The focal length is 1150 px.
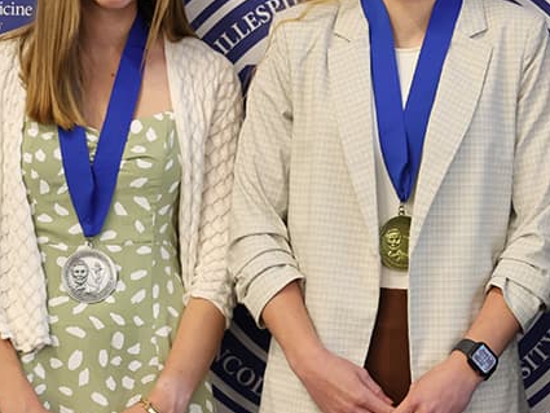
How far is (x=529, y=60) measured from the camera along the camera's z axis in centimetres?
222

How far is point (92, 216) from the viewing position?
2.29m

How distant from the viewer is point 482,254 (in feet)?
7.06

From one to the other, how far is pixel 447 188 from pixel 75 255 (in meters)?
0.74

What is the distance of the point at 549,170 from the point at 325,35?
20.4 inches

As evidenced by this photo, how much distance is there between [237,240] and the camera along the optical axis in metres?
2.26

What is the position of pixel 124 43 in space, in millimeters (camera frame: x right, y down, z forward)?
(-310, -340, 2445)

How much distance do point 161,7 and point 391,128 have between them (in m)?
0.58

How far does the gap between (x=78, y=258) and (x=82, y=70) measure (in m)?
0.38

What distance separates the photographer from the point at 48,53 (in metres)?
2.31

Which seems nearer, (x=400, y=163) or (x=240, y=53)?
(x=400, y=163)

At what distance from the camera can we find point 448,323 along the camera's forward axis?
2124mm

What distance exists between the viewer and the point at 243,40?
2.66 m

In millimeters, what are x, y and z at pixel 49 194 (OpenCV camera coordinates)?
(-437, -23, 2311)

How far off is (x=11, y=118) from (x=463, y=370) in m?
1.01

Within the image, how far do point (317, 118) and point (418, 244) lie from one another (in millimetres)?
318

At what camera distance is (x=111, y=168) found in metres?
2.29

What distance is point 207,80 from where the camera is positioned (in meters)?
2.42

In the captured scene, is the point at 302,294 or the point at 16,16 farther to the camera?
the point at 16,16

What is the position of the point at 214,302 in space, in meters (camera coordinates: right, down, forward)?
(-0.12, 0.19, 2.32)

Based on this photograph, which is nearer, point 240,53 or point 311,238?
point 311,238
